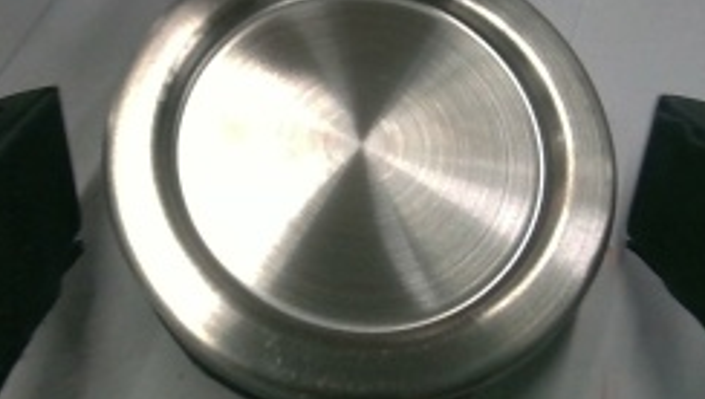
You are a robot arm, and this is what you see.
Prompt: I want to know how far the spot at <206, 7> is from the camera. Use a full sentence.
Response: The spot at <206, 7> lies at roughly 0.094 m from the camera.

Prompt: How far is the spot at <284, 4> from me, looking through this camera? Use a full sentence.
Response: The camera is separated from the spot at <284, 4> by 0.097 m.

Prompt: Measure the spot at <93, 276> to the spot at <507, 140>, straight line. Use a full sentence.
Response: distance from the spot at <93, 276> to the spot at <507, 140> is roughly 0.068 m

